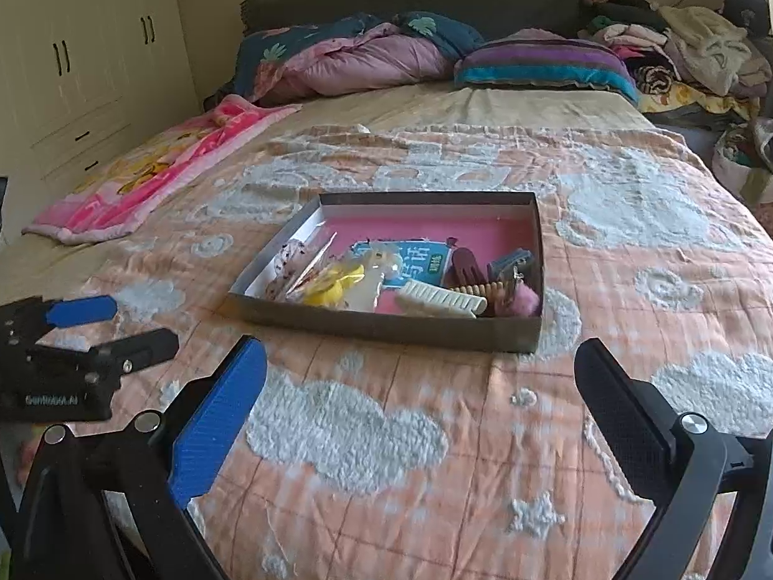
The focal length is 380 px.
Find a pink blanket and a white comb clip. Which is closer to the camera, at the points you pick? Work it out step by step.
Pink blanket: pixel (113, 190), depth ≈ 82.9 cm
White comb clip: pixel (418, 299), depth ≈ 32.1 cm
Comparison: 32.1 < 82.9
Answer: white comb clip
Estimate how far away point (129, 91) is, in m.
1.935
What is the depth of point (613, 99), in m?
1.026
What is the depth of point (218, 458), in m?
0.075
